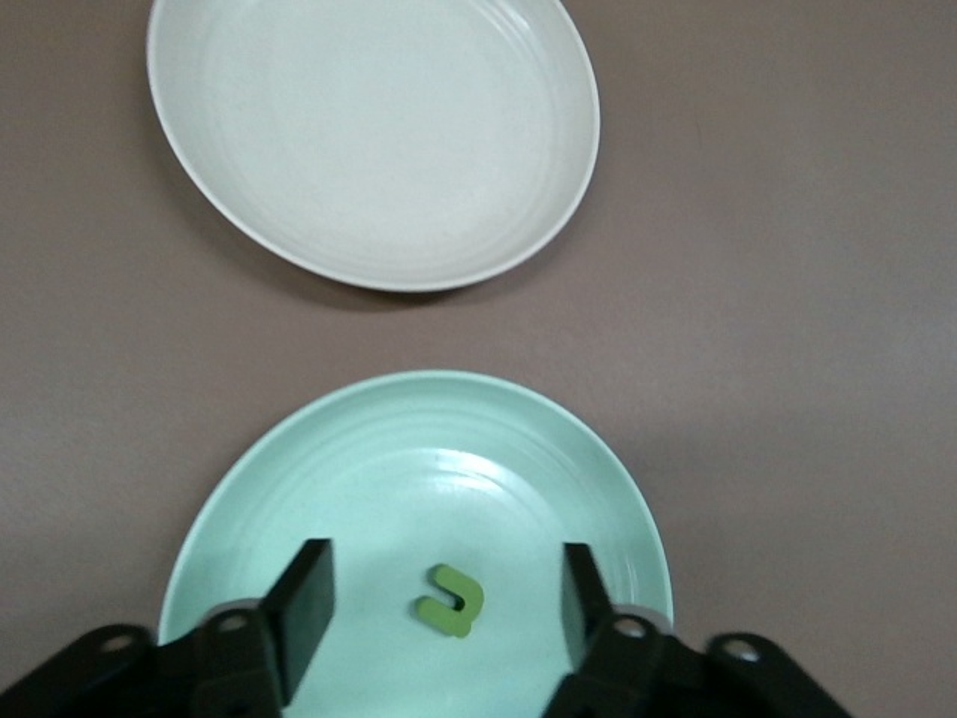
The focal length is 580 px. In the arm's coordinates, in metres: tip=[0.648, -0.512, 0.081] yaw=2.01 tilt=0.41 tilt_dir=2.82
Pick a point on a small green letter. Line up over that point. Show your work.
Small green letter: pixel (468, 596)
Spot straight below the gripper: (404, 554)
Error right in the picture ≈ 0.025 m
Error up in the picture ≈ -0.016 m
Picture right, in the arm's axes = (cos(yaw), sin(yaw)) = (cos(2.01), sin(2.01)) = (-0.425, 0.905)
Picture up, in the arm's axes = (-sin(yaw), cos(yaw)) = (-0.905, -0.425)
Move = error right * picture right + error up * picture up = 0.025 * (-0.425, 0.905) + (-0.016) * (-0.905, -0.425) = (0.004, 0.029) m
New position = tip + move = (0.648, -0.512) + (0.004, 0.029) = (0.652, -0.483) m
Length of the move = sqrt(0.004^2 + 0.029^2) = 0.029 m
Lined up before moving (within 0.02 m)? 0.029 >= 0.02, so no
